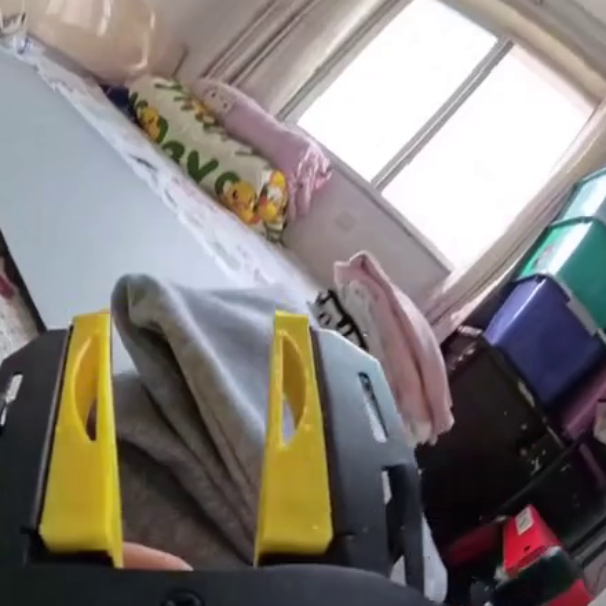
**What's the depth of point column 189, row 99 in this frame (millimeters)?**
2946

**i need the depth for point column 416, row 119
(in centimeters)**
377.7

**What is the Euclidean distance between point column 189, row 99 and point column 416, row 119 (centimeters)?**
230.1

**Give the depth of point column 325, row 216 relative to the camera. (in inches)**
143.7

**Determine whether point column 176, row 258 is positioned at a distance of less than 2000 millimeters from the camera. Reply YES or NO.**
YES

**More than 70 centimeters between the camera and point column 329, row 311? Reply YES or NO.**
YES

